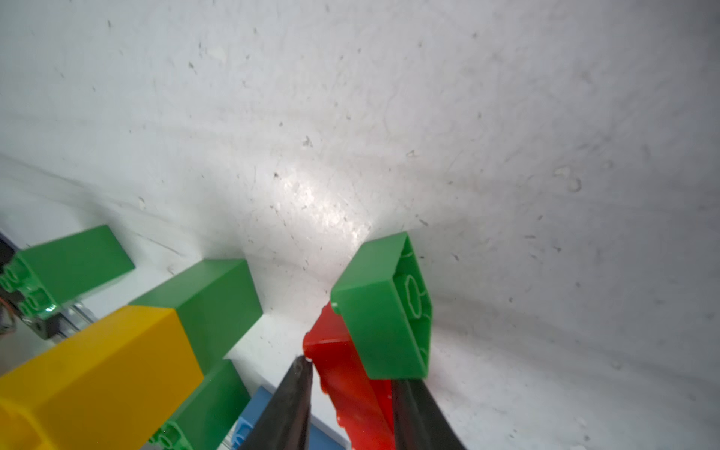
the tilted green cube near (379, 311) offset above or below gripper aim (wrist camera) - 3.7 centimetres up
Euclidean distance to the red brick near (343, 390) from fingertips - 1.0 centimetres
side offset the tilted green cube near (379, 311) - 0.7 centimetres to the right
